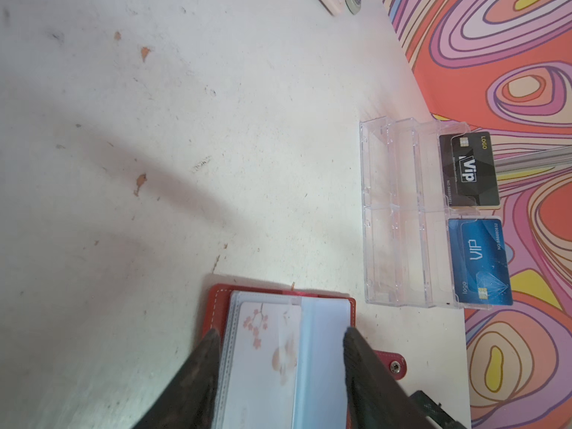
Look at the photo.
farthest of the blue VIP card at column 480, row 272 and the white blossom-print card at column 263, row 367 = the blue VIP card
the black VIP card at column 465, row 151 distance from lens = 302 millimeters
the black VIP card at column 465, row 151 actual length = 83 millimeters
